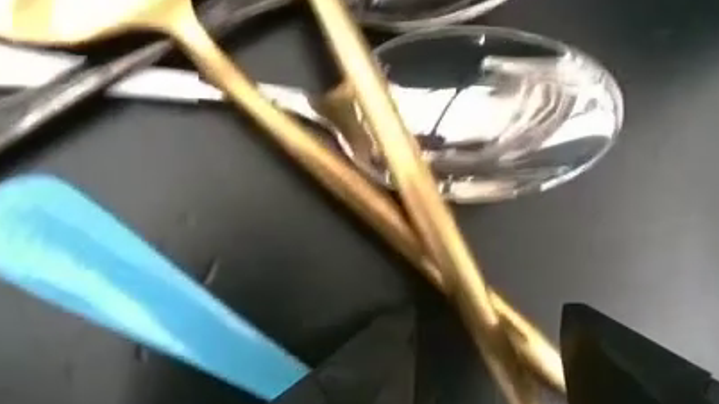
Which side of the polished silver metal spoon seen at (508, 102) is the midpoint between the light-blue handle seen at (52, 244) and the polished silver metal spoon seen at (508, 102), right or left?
Left.

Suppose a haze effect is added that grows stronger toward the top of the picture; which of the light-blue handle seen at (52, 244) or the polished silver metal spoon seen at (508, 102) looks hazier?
The polished silver metal spoon.

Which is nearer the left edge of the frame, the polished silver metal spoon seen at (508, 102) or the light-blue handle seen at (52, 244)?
The light-blue handle.

